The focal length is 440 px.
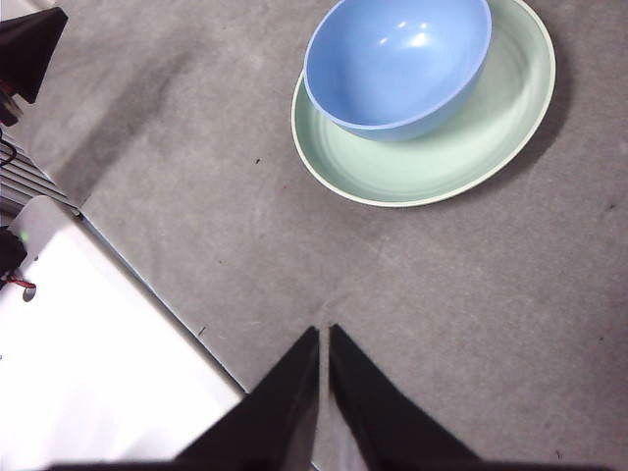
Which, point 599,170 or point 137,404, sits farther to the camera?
point 137,404

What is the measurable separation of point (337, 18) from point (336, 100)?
6.4 cm

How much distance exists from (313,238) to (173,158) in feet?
0.62

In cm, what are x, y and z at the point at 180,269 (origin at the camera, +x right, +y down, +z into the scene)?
(-12.8, 3.2, 40.0)

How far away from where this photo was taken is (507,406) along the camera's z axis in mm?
270

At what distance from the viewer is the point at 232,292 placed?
371mm

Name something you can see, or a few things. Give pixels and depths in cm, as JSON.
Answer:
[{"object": "blue bowl", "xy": [398, 64], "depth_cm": 36.9}, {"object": "green plate", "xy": [472, 137], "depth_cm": 33.1}]

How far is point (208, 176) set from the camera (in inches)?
16.65

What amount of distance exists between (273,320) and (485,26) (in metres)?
0.26

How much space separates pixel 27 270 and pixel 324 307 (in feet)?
1.13

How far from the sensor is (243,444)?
7.0 cm

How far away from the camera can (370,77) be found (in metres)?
0.37

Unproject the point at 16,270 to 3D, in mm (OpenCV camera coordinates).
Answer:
(-331, 39, 481)

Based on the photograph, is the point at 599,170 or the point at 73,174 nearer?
the point at 599,170

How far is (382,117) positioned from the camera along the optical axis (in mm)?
362

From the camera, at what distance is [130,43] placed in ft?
1.77

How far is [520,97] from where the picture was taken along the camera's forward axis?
1.058 feet

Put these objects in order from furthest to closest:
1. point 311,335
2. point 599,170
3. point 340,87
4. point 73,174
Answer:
point 73,174 → point 340,87 → point 599,170 → point 311,335
